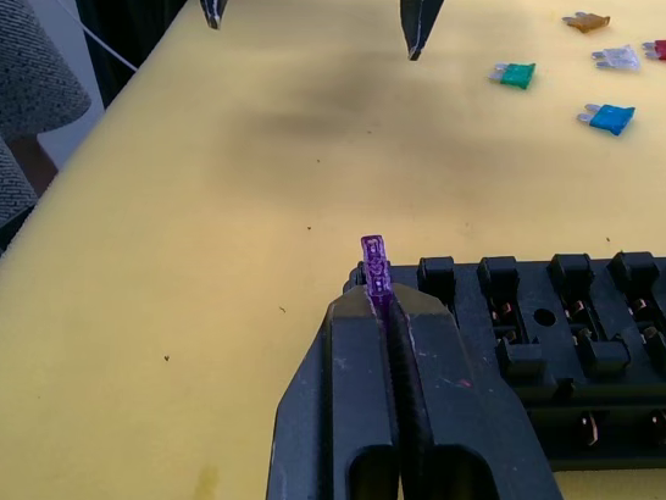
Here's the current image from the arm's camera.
Operator: Estimate the distance from the camera to the point at (343, 382). (in metres) Tell me briefly.
Robot: Maybe 0.064 metres.
Operator: Estimate the distance from the camera to the purple fuse located at (376, 265). (in metres) Tell me briefly.
Robot: Maybe 0.108 metres.
Operator: Estimate the distance from the camera to the point at (44, 33). (in metres) Tell me briefly.
Robot: Maybe 0.629 metres.
